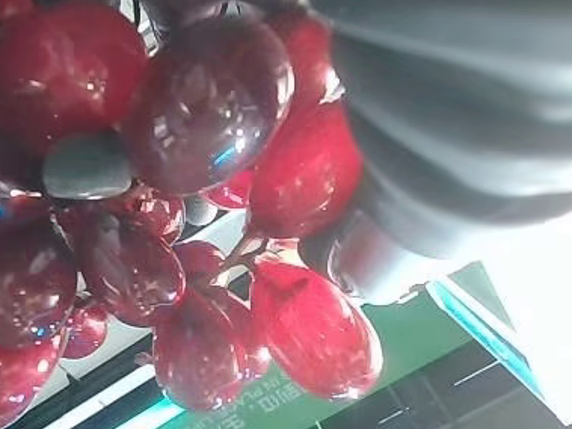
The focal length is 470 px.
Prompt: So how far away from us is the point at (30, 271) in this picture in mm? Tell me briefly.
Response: The point at (30, 271) sits about 76 mm away.

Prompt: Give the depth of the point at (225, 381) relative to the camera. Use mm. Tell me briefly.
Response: Estimated at 94 mm.

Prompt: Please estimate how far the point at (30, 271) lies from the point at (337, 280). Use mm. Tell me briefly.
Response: Best guess: 54 mm.

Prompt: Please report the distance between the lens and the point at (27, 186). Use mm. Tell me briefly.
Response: About 73 mm from the camera.

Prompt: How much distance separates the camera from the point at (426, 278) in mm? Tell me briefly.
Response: Depth: 72 mm.

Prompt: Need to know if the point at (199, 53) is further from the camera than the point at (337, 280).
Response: No.

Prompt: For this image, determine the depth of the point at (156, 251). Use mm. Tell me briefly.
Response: 86 mm or so.

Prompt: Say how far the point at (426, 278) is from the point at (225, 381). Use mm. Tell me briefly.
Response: The distance is about 46 mm.

